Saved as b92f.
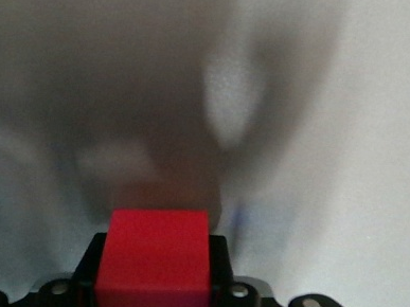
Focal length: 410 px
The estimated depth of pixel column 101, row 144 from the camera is 0.130 m.
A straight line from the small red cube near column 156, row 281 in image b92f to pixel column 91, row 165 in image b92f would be 0.042 m long.
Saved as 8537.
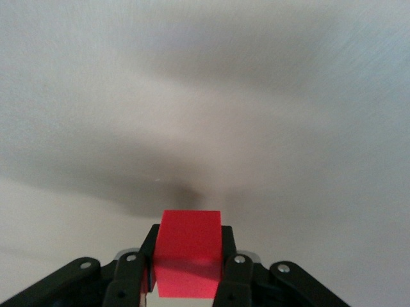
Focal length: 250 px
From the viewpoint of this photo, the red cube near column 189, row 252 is 0.118 m away.
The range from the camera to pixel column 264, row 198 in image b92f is 0.153 m.
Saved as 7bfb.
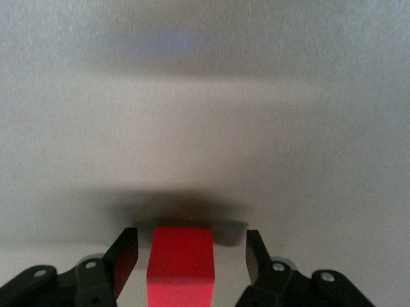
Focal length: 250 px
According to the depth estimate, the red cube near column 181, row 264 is 0.127 m from the camera.
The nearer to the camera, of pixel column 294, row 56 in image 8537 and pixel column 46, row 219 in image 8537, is pixel column 294, row 56 in image 8537.
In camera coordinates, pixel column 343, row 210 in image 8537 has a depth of 0.170 m.
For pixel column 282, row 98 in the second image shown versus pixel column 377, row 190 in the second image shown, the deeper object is pixel column 377, row 190 in the second image shown.
